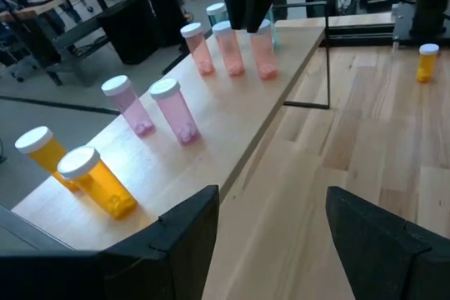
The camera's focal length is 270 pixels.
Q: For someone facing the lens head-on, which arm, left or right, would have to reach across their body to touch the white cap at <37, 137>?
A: left
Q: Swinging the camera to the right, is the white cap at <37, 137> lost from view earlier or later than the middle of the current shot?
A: earlier
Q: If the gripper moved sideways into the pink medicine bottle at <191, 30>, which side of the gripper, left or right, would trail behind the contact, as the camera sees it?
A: right
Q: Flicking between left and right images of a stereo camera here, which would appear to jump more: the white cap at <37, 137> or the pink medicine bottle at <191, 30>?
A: the white cap
